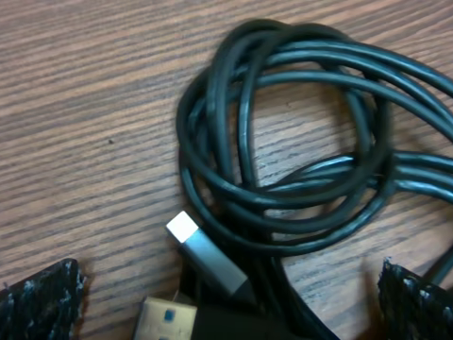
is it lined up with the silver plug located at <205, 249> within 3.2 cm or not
Yep.
